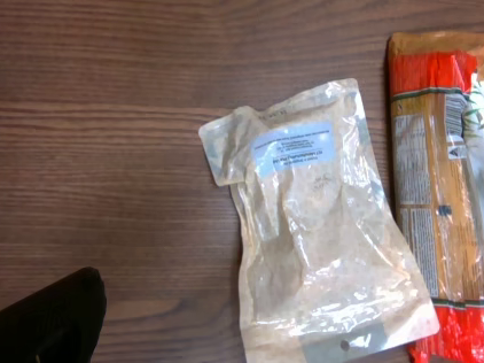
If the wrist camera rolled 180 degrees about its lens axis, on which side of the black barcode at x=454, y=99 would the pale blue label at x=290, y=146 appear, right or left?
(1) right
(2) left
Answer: 1
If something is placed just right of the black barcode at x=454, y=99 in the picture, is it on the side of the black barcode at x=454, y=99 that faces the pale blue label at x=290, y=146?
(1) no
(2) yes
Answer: 1
